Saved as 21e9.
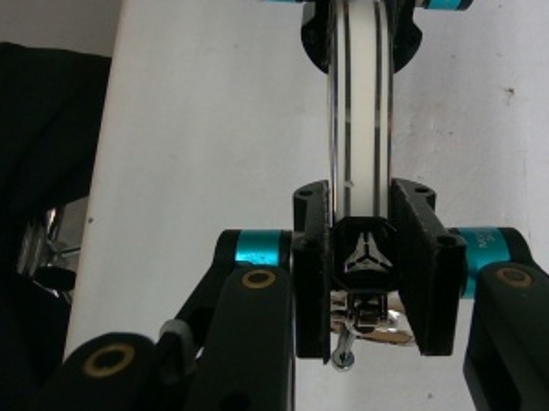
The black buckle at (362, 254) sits 3.4 inches from the camera.
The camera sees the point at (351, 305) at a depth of 3.6 inches.
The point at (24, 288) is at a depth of 15.2 inches.
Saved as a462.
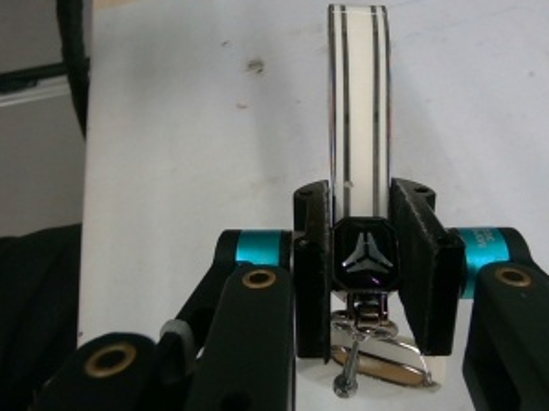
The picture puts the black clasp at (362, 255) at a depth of 3.3 inches.
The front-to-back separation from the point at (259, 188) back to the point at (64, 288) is 4.2 inches.
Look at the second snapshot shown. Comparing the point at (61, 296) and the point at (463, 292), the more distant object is the point at (61, 296).
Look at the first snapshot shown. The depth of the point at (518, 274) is 2.6 inches.
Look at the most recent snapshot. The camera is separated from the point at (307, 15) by 17.1 inches.
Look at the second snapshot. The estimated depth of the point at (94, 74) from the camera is 17.4 inches.
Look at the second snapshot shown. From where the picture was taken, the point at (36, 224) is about 46.1 inches away.
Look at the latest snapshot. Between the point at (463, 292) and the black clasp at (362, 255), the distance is 0.9 inches.
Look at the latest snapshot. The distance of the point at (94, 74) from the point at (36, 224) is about 34.8 inches.
